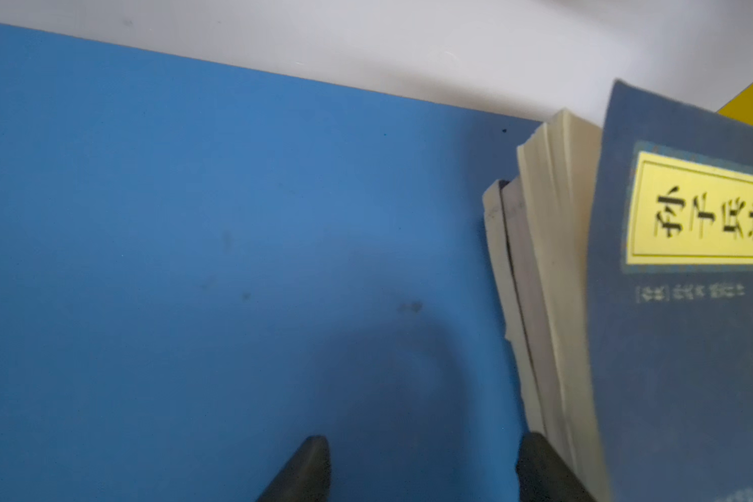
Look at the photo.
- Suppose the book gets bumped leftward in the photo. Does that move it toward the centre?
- Yes.
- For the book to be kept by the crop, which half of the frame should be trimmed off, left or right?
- Left.
